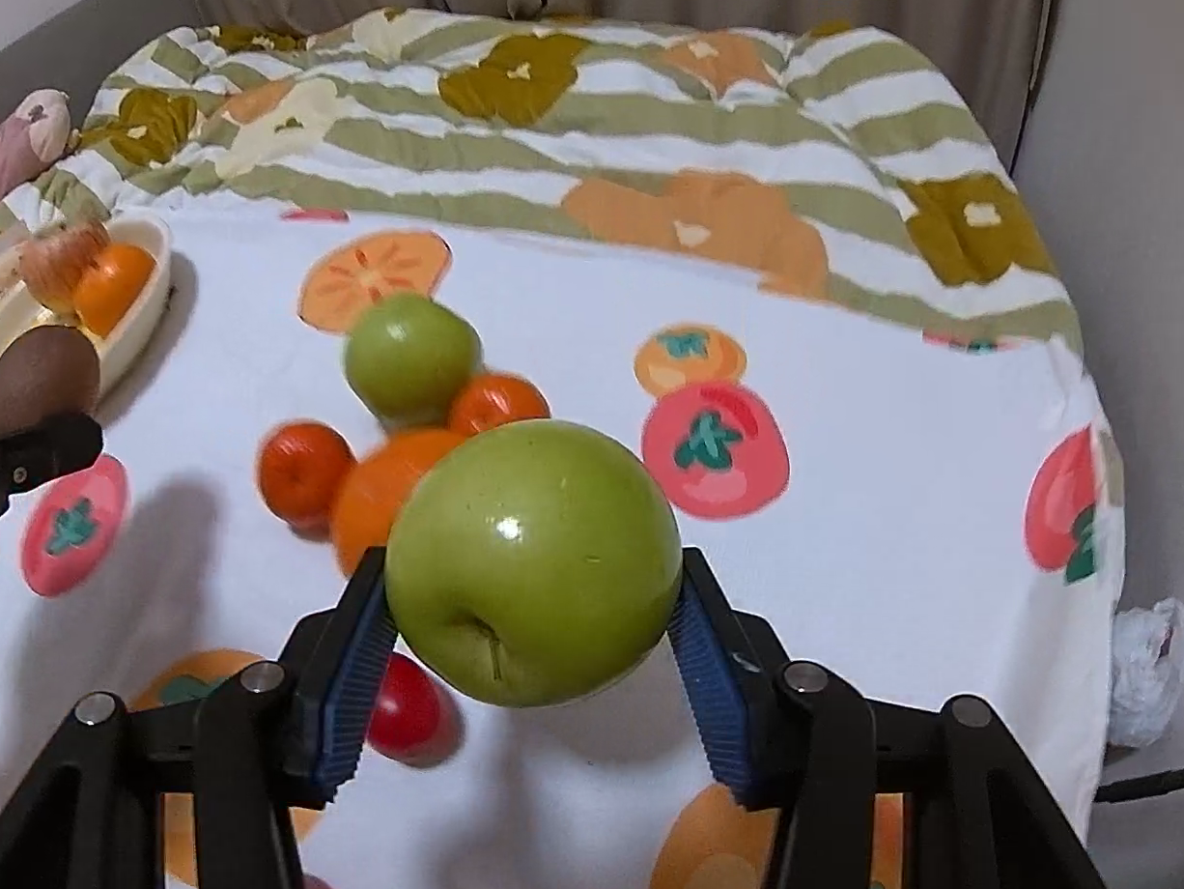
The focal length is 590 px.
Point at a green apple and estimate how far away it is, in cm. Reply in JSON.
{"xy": [534, 554], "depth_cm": 8.8}
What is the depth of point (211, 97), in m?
1.005
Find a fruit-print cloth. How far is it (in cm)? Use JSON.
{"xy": [937, 545], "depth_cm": 18.0}
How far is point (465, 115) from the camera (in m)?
0.816
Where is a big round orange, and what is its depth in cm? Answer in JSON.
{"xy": [383, 480], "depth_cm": 17.1}
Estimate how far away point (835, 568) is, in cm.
18.4
